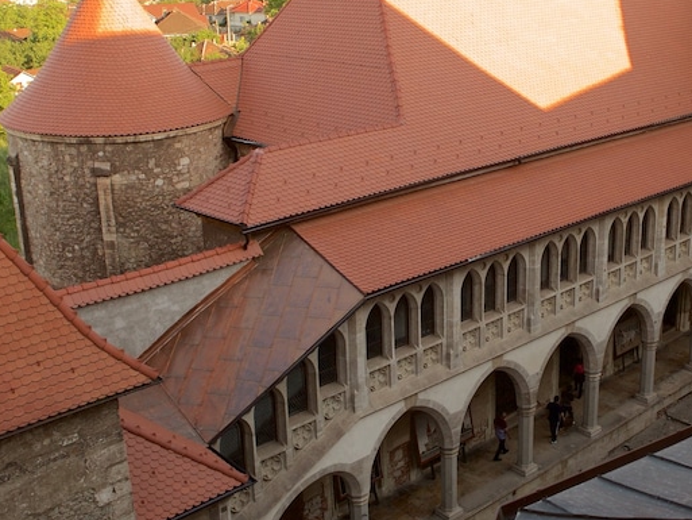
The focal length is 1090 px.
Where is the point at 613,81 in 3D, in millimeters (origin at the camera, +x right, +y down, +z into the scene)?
(6498, -4356, 26047)

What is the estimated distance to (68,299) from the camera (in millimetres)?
16706

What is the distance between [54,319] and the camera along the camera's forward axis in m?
12.8

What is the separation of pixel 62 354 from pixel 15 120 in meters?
11.7

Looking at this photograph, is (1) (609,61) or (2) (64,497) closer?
(2) (64,497)

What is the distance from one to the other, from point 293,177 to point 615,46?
11171 mm

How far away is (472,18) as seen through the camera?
80.3 feet

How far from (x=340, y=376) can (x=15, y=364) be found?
25.6 ft

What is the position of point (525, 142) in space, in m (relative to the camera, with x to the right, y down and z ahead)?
(3.87, -2.54, 23.31)

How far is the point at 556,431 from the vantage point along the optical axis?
2488 cm

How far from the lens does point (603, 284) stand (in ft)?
80.3

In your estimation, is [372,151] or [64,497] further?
[372,151]

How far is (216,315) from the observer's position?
18.5 m

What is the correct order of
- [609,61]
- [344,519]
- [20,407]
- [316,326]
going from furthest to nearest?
[609,61], [344,519], [316,326], [20,407]

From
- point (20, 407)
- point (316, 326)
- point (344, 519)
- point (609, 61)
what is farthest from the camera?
point (609, 61)

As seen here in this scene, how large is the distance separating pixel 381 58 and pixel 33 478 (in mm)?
12797

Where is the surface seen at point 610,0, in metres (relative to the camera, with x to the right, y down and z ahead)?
(6.80, -6.69, 27.54)

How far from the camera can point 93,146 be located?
74.0ft

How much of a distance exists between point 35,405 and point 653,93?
62.2ft

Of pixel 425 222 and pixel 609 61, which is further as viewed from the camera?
pixel 609 61

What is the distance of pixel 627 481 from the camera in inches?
264

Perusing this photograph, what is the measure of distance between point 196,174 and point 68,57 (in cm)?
343

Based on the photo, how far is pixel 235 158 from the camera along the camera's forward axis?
24679 millimetres
